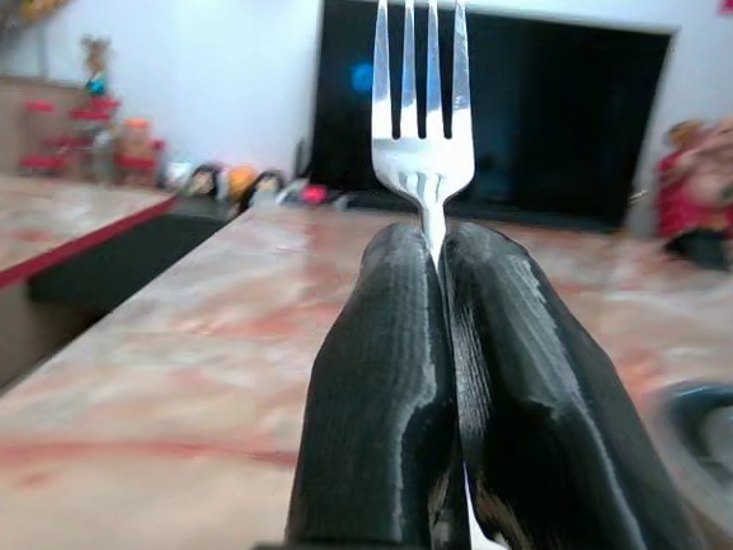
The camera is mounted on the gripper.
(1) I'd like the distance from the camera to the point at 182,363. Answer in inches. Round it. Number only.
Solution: 15
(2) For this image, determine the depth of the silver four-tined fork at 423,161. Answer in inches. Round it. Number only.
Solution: 5
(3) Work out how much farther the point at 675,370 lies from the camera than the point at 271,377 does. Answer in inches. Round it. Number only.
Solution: 3
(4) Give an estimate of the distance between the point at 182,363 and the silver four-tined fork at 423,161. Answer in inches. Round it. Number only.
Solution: 12
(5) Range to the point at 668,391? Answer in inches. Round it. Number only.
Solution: 12
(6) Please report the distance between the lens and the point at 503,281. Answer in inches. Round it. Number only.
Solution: 3
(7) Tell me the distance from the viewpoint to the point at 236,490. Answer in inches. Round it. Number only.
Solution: 10
